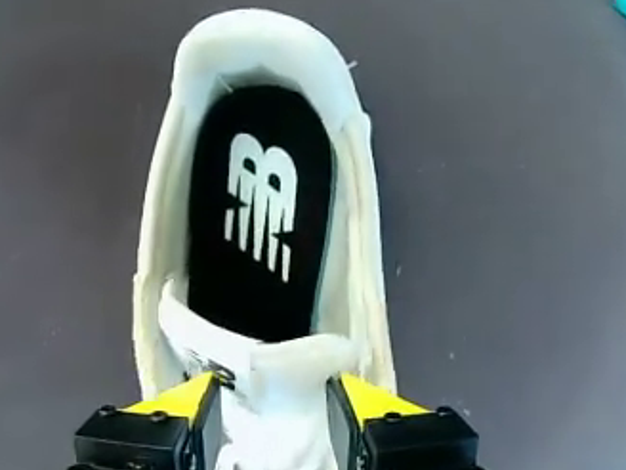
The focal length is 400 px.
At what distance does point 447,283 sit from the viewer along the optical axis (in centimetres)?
21.6

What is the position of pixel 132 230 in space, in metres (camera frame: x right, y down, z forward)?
(-0.097, -0.002, 0.202)

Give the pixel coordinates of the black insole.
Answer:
(254, 209)

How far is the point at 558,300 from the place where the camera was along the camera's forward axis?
22.3cm

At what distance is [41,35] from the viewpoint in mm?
185

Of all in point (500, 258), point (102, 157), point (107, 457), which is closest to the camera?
point (107, 457)

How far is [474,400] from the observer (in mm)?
226

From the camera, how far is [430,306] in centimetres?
21.7

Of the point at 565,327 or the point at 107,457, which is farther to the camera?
the point at 565,327

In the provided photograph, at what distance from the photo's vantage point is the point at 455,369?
223mm

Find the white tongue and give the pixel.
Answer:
(270,371)

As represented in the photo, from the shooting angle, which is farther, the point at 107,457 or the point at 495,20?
the point at 495,20

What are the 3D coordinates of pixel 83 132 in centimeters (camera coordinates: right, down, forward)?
(-12.9, -5.8, 19.5)

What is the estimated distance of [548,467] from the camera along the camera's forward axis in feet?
0.79

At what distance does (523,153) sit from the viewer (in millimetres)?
212

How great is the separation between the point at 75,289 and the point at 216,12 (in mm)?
178

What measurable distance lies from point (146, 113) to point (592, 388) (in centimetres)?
35.5

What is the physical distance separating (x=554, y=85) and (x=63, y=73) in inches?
11.84

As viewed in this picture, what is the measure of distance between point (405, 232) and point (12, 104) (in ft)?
0.82
